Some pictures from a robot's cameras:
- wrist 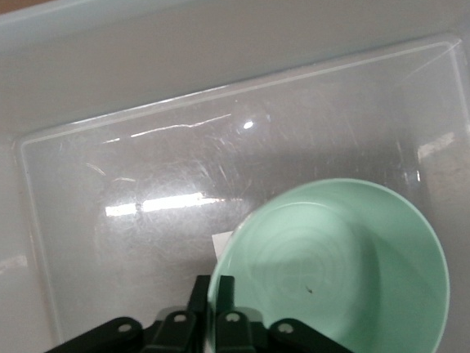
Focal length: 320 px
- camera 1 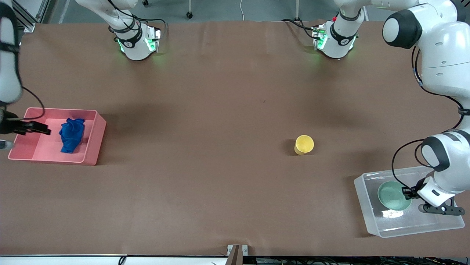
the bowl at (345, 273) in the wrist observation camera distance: 18 cm
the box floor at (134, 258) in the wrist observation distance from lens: 21 cm
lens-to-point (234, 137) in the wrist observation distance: 20 cm
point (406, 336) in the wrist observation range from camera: 15 cm
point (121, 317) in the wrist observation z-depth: 11 cm
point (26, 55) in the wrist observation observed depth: 13 cm
